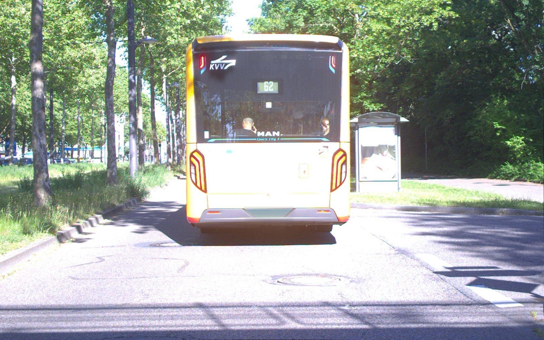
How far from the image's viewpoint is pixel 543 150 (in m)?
41.7

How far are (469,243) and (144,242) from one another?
5291 mm

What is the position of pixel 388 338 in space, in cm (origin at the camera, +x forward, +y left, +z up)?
(795, -97, -140)

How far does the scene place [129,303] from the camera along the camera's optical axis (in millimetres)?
9726

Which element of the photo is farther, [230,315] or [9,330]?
[230,315]

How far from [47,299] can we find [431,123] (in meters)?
46.5

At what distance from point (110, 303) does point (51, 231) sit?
6.70 meters

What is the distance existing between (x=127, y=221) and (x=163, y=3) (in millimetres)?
22690

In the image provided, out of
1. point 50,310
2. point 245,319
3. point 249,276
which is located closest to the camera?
point 245,319

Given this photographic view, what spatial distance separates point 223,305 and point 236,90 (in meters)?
5.38

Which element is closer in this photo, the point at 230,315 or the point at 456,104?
the point at 230,315

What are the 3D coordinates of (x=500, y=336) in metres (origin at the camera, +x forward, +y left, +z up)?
(7.99, -1.90, -1.39)

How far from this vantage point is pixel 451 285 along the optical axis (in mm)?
10939

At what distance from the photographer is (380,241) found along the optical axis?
15.9m

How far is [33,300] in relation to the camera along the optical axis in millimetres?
9949

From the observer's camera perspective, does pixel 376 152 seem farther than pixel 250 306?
Yes

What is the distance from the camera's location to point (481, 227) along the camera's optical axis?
1821cm

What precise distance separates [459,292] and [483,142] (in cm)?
3968

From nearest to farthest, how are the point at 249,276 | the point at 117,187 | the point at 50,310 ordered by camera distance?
the point at 50,310 < the point at 249,276 < the point at 117,187

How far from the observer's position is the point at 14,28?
189 ft

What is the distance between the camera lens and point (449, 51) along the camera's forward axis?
151 feet

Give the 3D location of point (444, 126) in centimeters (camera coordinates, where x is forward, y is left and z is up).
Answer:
(5340, -957, 217)

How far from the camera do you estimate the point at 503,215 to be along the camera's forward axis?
22.0 metres
